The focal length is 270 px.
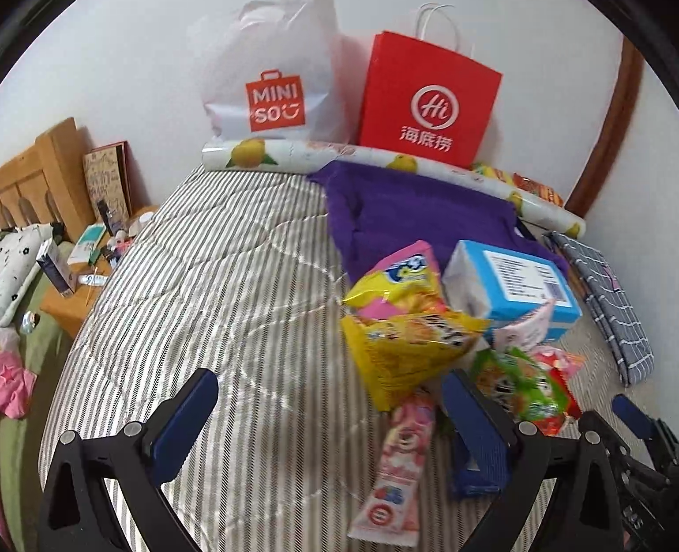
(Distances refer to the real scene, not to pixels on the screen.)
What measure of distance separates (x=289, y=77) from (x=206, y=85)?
139 millimetres

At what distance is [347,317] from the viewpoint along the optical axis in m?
0.168

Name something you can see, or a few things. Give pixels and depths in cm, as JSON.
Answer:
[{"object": "pink packet", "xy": [402, 464], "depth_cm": 12.6}]

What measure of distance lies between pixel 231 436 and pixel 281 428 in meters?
0.034

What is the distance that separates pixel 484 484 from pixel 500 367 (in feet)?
0.285

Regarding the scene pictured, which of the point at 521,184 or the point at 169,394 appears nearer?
the point at 169,394

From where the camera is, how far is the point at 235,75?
30.9 cm

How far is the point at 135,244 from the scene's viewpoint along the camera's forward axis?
25.7 cm

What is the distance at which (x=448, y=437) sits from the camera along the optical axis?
0.163m

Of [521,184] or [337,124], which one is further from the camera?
[521,184]

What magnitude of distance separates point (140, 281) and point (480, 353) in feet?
0.971

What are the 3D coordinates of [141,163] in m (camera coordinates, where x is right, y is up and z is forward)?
(-0.497, 0.298, 0.511)

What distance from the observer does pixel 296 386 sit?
17.9 cm

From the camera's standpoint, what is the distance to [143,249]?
250mm

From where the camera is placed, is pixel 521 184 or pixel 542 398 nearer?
pixel 542 398

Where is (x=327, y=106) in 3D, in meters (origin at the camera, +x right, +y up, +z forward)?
(-0.017, 0.266, 0.366)

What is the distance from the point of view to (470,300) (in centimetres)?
22.5

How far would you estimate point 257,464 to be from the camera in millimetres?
134
